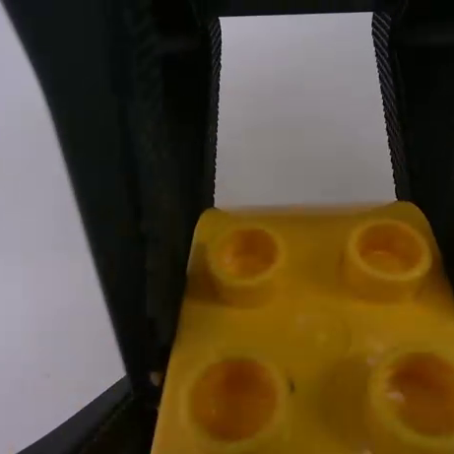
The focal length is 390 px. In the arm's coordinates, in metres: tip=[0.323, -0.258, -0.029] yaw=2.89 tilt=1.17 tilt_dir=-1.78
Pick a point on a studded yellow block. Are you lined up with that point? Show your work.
Studded yellow block: at (321, 334)
Where the gripper would land if lowered straight down: (283, 379)
Offset right in the picture ~ 0.010 m
Offset up in the picture ~ -0.011 m, after correcting for the viewing angle (in raw pixels, the point is above the landing spot)
Picture right, in the arm's axes = (cos(yaw), sin(yaw)) = (cos(2.89), sin(2.89)) = (-0.969, 0.249)
Picture up, in the arm's axes = (-sin(yaw), cos(yaw)) = (-0.249, -0.969)
Move = offset right * picture right + offset up * picture up = 0.010 * (-0.969, 0.249) + (-0.011) * (-0.249, -0.969) = (-0.007, 0.013) m
Target = tip + move = (0.323, -0.258) + (-0.007, 0.013) = (0.316, -0.245) m
Distance to move = sqrt((-0.007)**2 + 0.013**2) = 0.015 m
Lined up (within 0.02 m)? 0.015 < 0.02, so yes
